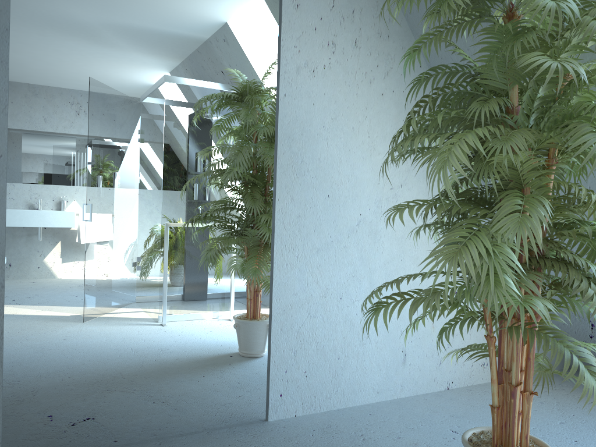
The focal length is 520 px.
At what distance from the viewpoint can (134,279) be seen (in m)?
2.14

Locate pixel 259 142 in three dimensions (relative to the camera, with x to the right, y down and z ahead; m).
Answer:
(-0.18, -0.37, 2.38)

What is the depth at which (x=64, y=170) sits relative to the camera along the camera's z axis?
2004mm

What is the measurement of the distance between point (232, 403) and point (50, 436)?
0.76m

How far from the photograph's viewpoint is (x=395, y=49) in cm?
271

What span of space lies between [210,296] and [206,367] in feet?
1.04

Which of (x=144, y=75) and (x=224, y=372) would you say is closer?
(x=144, y=75)

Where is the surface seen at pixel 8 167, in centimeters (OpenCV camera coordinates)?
(-107, -21, 191)

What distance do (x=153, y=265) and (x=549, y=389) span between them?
2399 millimetres

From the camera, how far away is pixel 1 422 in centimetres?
192

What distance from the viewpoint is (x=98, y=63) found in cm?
205

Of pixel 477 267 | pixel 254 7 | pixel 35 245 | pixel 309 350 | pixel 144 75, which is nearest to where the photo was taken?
pixel 477 267

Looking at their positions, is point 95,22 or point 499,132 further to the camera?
point 95,22

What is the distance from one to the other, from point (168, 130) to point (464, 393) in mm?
2143

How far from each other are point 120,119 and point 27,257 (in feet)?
2.12

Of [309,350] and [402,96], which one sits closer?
[309,350]

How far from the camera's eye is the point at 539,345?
57.4 inches

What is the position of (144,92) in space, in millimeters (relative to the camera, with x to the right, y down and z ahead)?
(-636, -542, 2133)

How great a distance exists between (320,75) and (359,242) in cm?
86

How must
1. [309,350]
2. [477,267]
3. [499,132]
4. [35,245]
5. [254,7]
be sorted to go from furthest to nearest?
1. [309,350]
2. [254,7]
3. [35,245]
4. [499,132]
5. [477,267]

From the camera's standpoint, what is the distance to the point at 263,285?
2420 mm

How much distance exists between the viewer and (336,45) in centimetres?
254

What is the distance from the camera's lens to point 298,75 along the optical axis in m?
2.45
